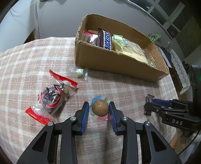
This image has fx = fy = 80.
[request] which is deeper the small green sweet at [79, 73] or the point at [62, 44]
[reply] The point at [62, 44] is deeper.
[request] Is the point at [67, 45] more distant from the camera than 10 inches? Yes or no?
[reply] no
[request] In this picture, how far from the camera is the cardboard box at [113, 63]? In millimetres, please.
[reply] Looks like 131 millimetres.
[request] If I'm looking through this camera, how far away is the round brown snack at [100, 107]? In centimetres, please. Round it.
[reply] 12 centimetres.
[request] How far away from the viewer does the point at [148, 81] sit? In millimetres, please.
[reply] The camera is 199 millimetres from the point at [148, 81].
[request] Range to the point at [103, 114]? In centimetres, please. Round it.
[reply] I'd estimate 12 centimetres.
